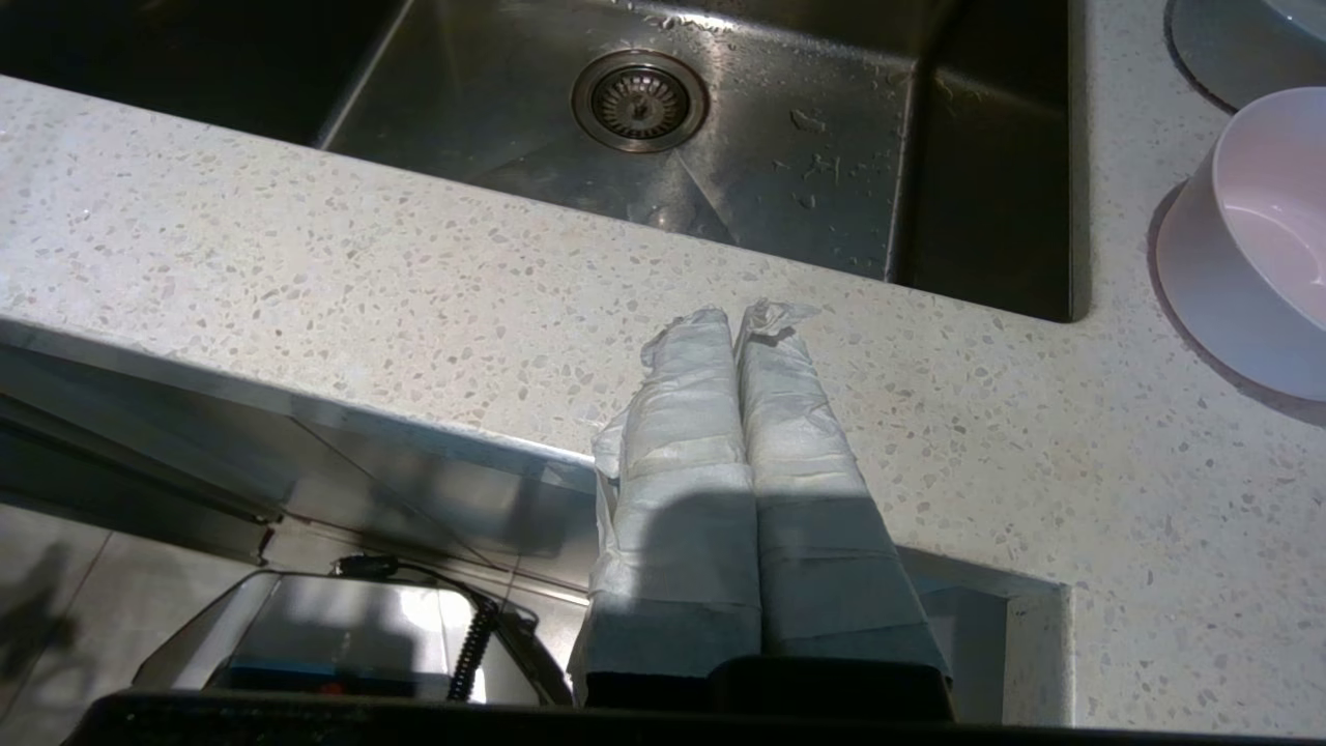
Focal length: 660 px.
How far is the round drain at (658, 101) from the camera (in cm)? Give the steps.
True size ≈ 11.3 cm
Opposite edges: (572, 101), (705, 101)
Size in pixels = 705 − 572 = 133 px
Depth = focal length × true size / size in pixels = 660 × 11.3 / 133 = 56.1 cm
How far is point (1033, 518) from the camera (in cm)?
22.2
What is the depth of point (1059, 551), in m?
0.22
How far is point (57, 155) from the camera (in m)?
0.25
